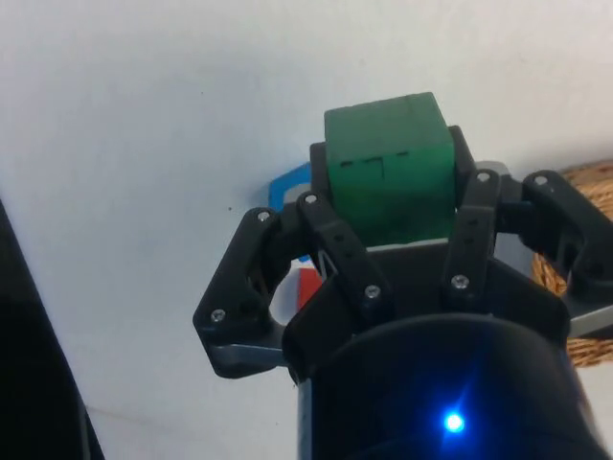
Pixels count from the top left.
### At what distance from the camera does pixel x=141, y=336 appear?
Roughly 55.5 cm from the viewpoint.

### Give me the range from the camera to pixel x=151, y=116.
I'd estimate 42.3 cm.

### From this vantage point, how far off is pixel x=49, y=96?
41.3 cm.

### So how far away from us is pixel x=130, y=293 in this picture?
52.2 cm or so.

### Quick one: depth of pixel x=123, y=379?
That's 59.0 cm.

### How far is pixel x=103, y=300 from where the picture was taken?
It's roughly 52.6 cm from the lens.

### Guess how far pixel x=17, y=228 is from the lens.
I'd say 47.8 cm.

